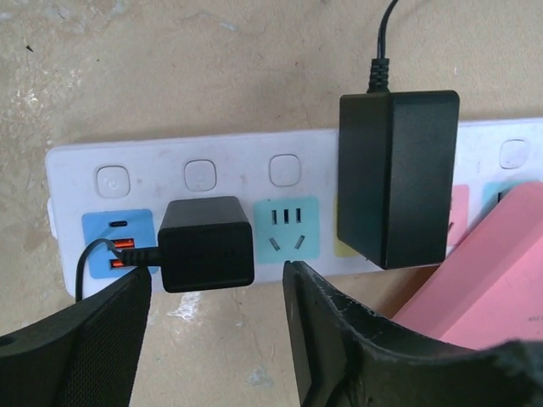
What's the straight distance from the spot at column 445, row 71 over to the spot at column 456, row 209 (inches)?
The distance is about 3.2in.
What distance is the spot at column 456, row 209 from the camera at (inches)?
About 8.1in from the camera.
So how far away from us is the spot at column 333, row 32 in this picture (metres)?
Its depth is about 0.205m.
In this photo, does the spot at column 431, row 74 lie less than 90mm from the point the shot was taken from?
No.
